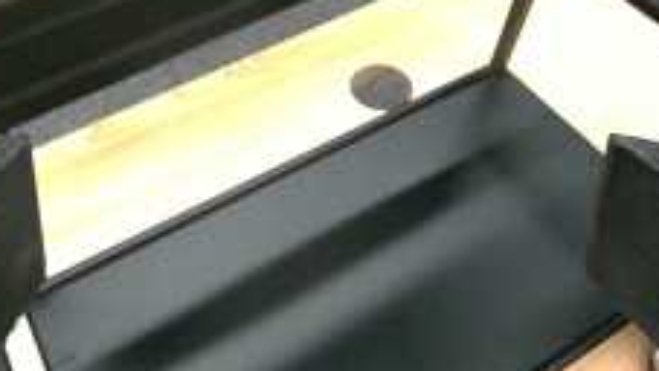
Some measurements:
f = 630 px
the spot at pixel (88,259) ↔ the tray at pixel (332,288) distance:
14.7 cm.
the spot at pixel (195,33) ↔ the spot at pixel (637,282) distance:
21.6 cm.
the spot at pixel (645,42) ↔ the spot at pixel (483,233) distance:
23.6 cm.
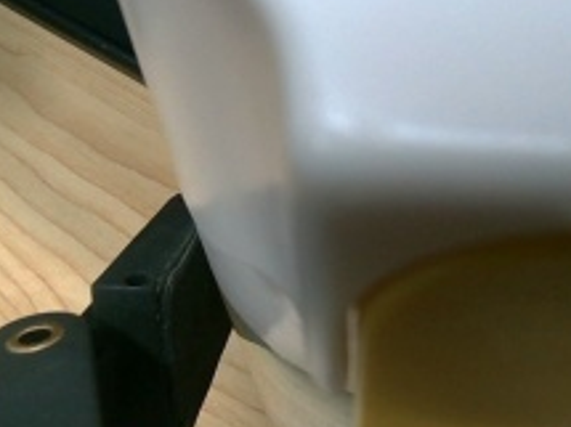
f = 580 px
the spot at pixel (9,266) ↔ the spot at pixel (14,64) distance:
10.0 cm.
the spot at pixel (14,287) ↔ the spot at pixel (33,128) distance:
6.7 cm.
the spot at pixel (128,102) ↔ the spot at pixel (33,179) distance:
4.3 cm.
